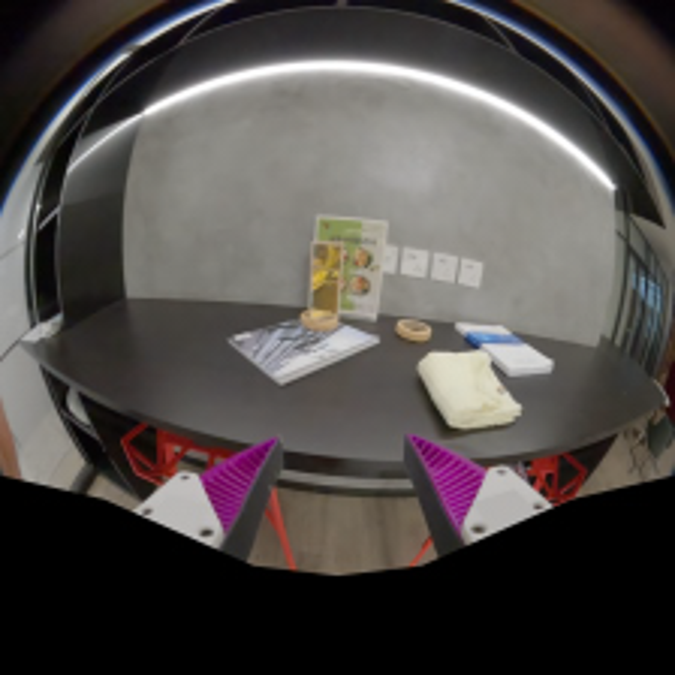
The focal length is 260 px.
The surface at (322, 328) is 17 millimetres above the tabletop.
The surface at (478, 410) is 29 millimetres above the tabletop.
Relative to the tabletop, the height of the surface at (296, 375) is 0 millimetres.
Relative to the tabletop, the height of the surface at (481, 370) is 40 millimetres.
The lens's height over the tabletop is 277 millimetres.
